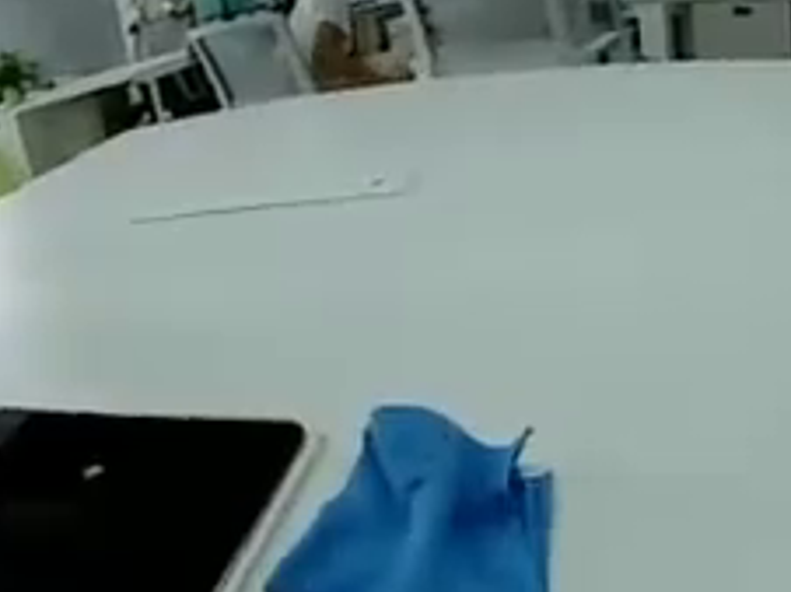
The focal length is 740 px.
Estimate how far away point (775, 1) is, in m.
2.358
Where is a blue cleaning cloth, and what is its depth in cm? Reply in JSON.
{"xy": [421, 569], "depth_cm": 22.2}
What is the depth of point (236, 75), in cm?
228.8
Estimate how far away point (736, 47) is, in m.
2.511
